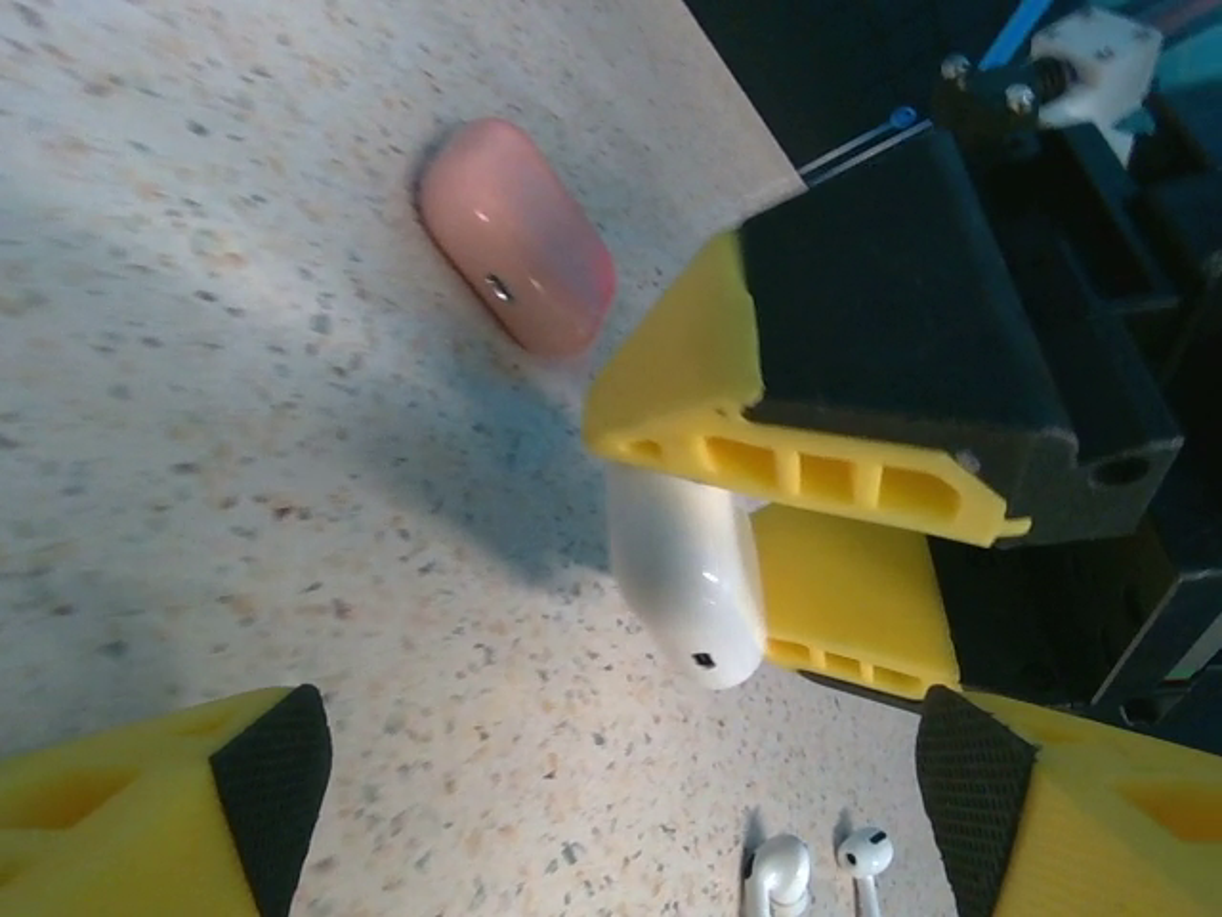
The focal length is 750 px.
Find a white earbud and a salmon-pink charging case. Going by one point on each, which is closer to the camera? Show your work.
White earbud: at (778, 877), depth ≈ 20.6 cm
Salmon-pink charging case: at (499, 209), depth ≈ 17.0 cm
Comparison: 17.0 < 20.6
Closer to the camera: salmon-pink charging case
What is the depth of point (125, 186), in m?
0.12
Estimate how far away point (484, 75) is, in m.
0.22
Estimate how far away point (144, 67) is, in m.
0.13
